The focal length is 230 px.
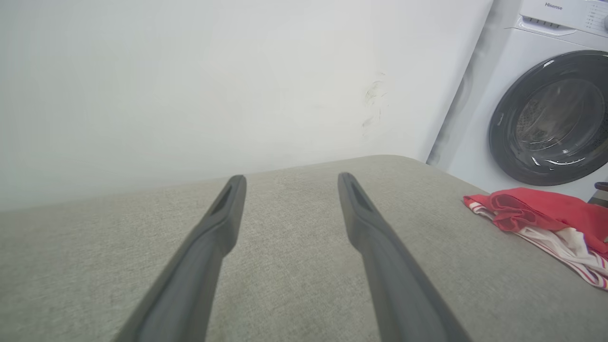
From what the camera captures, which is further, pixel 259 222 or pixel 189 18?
pixel 189 18

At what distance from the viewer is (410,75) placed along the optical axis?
752 mm

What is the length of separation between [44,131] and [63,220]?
209 millimetres

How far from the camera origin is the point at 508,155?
34.93 inches

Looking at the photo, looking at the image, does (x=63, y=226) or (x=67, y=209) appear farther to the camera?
(x=67, y=209)

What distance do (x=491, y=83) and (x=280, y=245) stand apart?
102.6cm

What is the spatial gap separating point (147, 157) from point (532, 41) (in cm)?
118.9

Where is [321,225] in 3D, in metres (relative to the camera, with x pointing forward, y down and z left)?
(0.253, 0.068, -0.021)

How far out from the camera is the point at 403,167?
47.7 cm

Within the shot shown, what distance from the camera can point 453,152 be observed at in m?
0.98

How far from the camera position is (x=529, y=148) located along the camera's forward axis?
0.90 m

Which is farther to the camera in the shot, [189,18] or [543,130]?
[543,130]

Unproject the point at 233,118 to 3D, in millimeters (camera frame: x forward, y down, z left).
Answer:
(479, -91, 141)

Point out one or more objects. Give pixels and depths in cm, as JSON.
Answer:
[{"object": "washing machine", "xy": [550, 118], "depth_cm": 83.8}, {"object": "white wall", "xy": [189, 85], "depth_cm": 40.8}, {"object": "garment", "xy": [546, 214], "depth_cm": 28.5}]

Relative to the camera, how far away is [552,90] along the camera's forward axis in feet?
2.65

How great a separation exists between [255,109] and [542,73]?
997mm

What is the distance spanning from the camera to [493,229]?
0.31m

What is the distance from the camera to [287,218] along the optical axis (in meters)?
0.26
